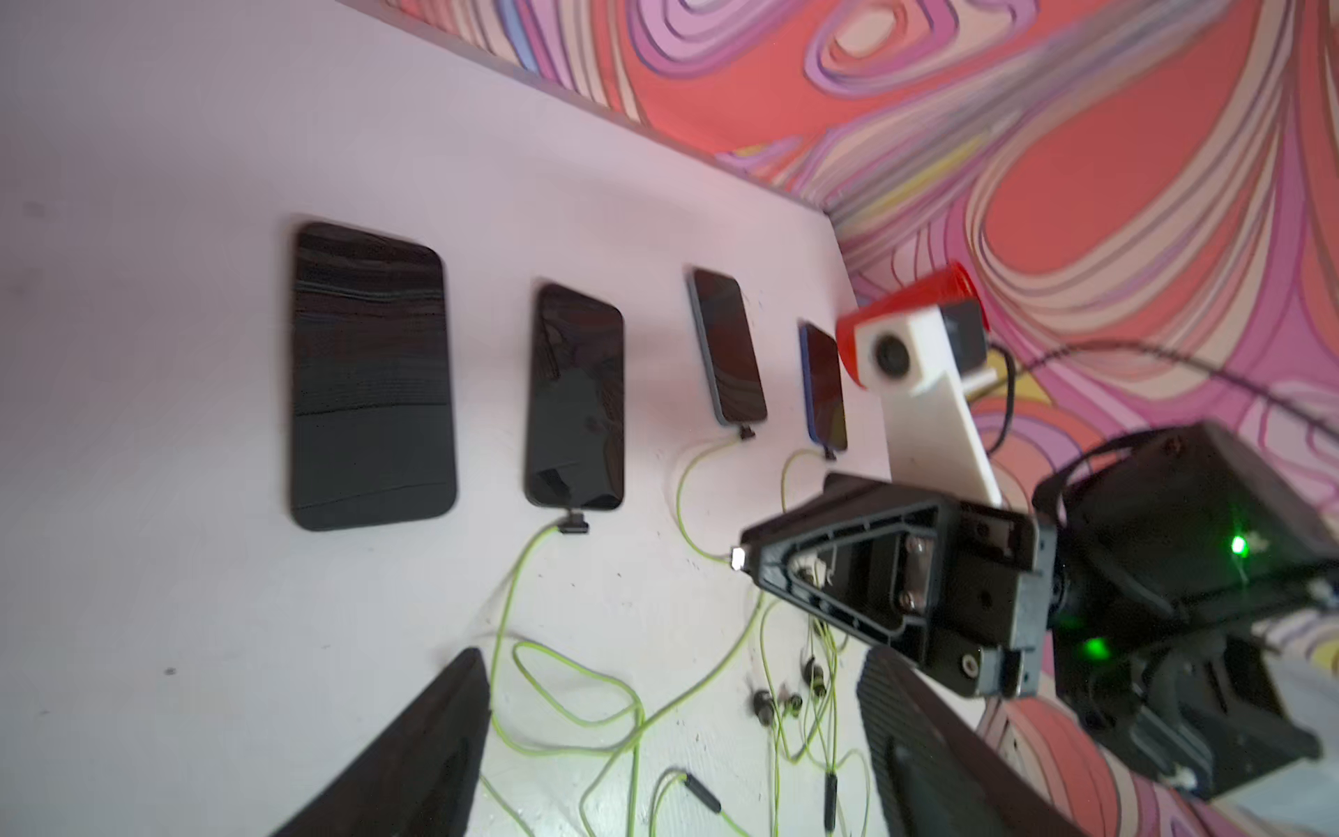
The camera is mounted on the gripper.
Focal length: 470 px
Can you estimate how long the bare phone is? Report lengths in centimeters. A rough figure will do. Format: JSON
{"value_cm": 15}

